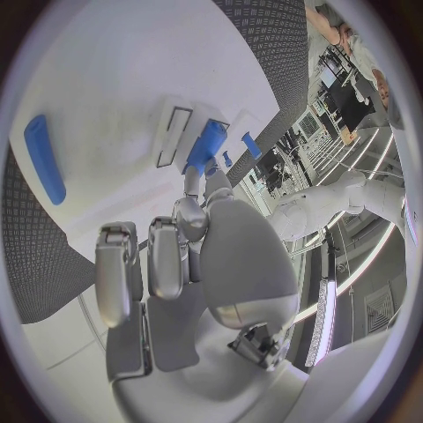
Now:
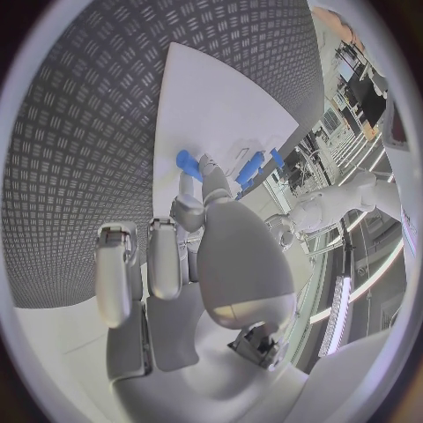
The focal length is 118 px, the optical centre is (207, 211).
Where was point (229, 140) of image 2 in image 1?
[148, 93]
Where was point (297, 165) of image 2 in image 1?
[275, 166]
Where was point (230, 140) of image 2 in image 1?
[151, 94]
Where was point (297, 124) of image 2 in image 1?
[278, 109]
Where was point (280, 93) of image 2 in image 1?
[250, 30]
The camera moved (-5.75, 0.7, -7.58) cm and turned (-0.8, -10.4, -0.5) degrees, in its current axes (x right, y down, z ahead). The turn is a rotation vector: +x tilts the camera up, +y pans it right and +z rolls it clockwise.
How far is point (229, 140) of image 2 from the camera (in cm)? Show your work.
Match in image 1: (148, 93)
Lens distortion: too large to triangulate
Depth by eye ~ 14.2 cm
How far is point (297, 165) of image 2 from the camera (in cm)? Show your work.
Match in image 1: (275, 166)
Lens distortion: too large to triangulate
Depth by eye ~ 147.1 cm
